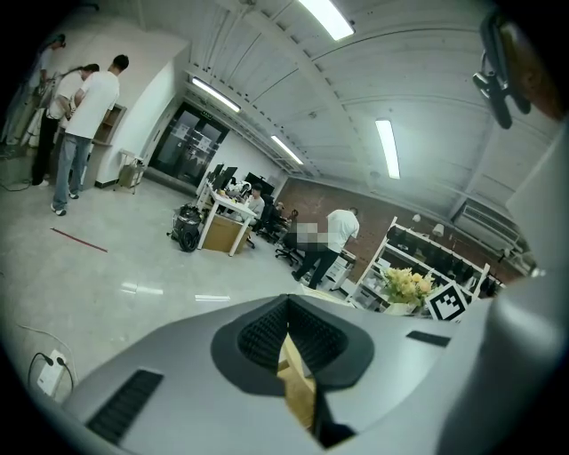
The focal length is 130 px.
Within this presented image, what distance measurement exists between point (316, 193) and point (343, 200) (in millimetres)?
1041

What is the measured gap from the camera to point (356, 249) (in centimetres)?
306.1

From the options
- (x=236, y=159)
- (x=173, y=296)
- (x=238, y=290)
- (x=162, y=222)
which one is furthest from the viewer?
(x=236, y=159)

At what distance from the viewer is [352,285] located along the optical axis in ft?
9.15

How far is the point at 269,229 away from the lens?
3956mm

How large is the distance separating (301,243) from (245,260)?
1334mm

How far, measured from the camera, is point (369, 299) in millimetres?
2086

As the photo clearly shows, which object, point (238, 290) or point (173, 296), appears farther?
point (238, 290)

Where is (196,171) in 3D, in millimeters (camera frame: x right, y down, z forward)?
(-2908, -1864, 3810)

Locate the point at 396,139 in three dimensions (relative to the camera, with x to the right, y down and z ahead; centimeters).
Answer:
(177.4, -137.8, 151.6)

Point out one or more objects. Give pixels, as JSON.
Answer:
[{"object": "grey floor", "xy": [134, 267]}]

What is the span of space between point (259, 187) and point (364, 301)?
297.8 centimetres

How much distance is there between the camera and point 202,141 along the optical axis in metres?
3.55

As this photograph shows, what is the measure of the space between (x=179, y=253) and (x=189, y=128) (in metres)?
4.30

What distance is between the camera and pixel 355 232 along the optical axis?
2006mm

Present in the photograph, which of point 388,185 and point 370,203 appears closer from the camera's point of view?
point 388,185

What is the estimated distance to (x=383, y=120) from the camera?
3.548 ft

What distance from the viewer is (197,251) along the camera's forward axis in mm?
1554
